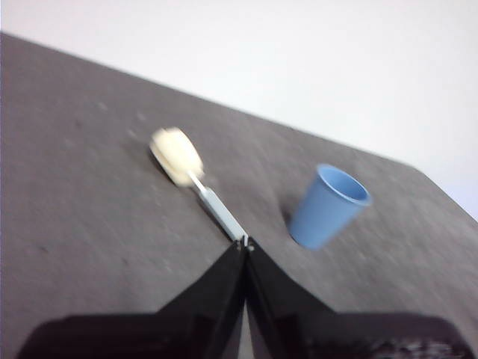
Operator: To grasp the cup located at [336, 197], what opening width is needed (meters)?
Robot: 0.070 m
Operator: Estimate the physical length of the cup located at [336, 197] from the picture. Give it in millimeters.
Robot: 121 mm
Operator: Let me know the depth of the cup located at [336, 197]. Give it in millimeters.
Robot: 446 mm
